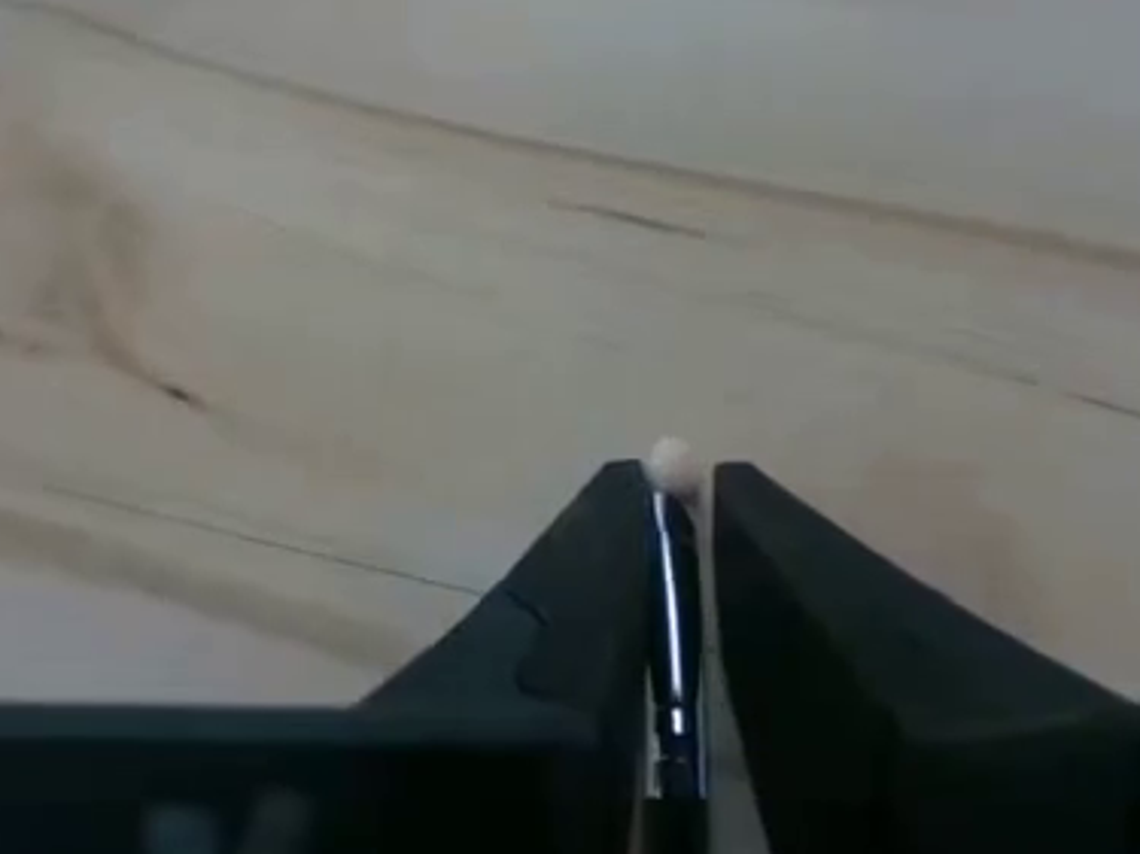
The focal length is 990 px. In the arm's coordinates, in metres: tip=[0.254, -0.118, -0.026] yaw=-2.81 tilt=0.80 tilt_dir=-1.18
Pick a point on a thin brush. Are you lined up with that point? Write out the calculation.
Thin brush: pixel (670, 615)
Where the gripper would land if it went straight down: (674, 496)
Gap right in the picture: about 0.000 m
Gap up in the picture: about -0.014 m
Picture right, in the arm's axes = (cos(yaw), sin(yaw)) = (cos(-2.81), sin(-2.81)) = (-0.946, -0.326)
Picture up, in the arm's axes = (-sin(yaw), cos(yaw)) = (0.326, -0.946)
Move = gap right * picture right + gap up * picture up = 0.000 * (-0.946, -0.326) + (-0.014) * (0.326, -0.946) = (-0.005, 0.013) m
Target = tip + move = (0.254, -0.118) + (-0.005, 0.013) = (0.249, -0.105) m
Length of the move = sqrt((-0.005)^2 + 0.013^2) = 0.014 m
Lined up (within 0.02 m)? 0.014 < 0.02, so yes
